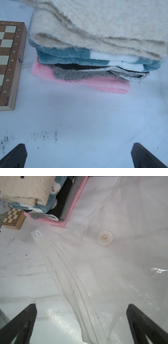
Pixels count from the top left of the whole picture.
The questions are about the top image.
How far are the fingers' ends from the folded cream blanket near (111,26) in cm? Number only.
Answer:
13.2
